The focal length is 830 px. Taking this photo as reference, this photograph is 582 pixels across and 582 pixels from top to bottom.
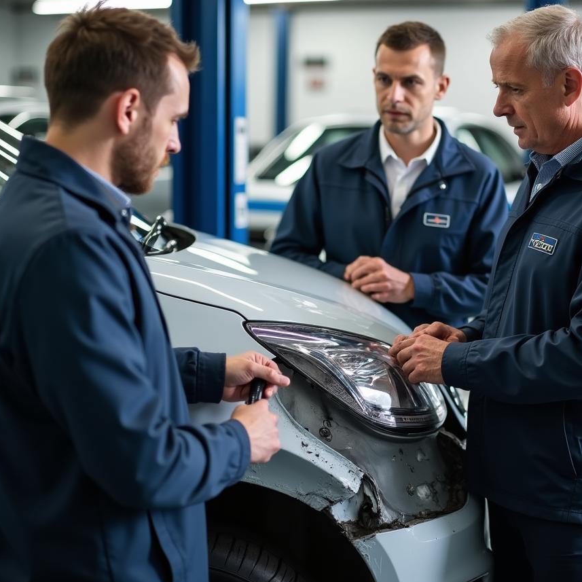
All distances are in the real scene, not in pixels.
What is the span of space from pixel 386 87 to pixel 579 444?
1.51 m

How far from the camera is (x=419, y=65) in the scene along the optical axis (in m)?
2.83

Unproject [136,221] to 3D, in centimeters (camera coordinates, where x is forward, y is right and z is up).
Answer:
(245, -45, 20)

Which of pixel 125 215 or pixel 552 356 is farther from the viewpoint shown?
pixel 552 356

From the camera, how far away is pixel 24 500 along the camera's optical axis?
128 cm

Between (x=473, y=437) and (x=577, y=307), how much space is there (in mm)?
430

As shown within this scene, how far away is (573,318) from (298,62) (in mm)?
17228

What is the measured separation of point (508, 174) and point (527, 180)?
21.6 feet

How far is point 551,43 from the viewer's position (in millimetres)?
1843

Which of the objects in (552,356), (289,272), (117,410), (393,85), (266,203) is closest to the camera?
(117,410)

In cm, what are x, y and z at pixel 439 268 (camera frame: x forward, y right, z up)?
(279, 50, 8)

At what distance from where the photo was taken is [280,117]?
18.1m

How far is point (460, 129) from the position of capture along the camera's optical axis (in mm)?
8414

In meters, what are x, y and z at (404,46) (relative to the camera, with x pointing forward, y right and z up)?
(2.85, 0.39, 0.84)

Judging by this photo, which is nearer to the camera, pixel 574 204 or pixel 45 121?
pixel 574 204

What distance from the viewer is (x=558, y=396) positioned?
1750mm

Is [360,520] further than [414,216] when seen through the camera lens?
No

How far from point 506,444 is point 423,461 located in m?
0.20

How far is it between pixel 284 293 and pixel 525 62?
0.77 metres

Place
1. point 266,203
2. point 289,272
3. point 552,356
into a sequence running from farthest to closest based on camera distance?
point 266,203, point 289,272, point 552,356

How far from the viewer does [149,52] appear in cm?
128

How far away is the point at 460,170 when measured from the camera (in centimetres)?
278

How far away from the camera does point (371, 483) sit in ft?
6.04
